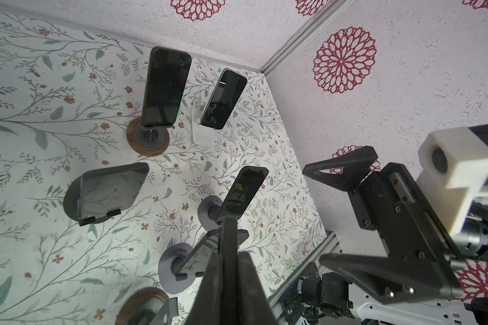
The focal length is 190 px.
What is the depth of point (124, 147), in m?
0.401
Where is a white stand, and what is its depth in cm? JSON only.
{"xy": [205, 135], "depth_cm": 53.7}
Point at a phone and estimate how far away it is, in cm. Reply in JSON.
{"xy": [228, 90], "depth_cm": 45.2}
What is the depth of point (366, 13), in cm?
62.0
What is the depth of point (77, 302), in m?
0.286
